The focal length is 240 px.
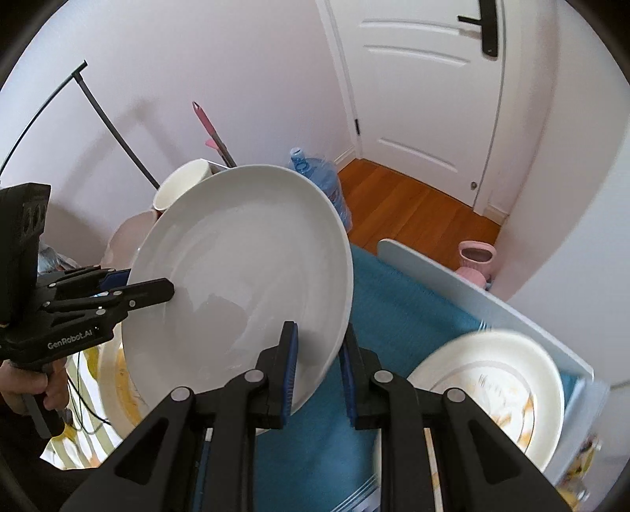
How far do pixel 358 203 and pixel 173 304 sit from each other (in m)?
1.216

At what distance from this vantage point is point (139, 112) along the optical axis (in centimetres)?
51.3

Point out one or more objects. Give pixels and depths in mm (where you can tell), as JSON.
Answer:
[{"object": "water bottle", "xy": [315, 173]}, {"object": "blue cloth", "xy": [393, 307], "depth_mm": 209}, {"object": "cream patterned plate", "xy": [487, 389], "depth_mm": 148}, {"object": "tray wall", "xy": [473, 287], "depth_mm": 170}]

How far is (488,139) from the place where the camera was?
0.718 metres

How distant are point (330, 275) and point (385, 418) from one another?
0.228 feet

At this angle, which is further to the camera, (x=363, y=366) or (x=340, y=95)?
(x=340, y=95)

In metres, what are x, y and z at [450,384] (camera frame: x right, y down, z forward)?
(0.110, 0.096, 0.160)

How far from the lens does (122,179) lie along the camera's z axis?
0.592 meters

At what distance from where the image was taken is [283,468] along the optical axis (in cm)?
16.0

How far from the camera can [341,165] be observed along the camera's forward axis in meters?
1.389

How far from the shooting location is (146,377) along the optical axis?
12.1cm

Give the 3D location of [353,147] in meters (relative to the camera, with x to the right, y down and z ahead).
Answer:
(0.233, -0.757, 1.378)

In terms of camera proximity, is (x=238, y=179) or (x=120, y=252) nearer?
(x=238, y=179)

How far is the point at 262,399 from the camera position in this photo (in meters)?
0.068

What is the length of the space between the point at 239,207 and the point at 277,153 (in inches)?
40.70

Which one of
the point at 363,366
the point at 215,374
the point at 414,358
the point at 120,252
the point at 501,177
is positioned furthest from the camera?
the point at 501,177

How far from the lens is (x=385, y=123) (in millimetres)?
1081

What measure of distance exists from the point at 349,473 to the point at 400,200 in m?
1.263
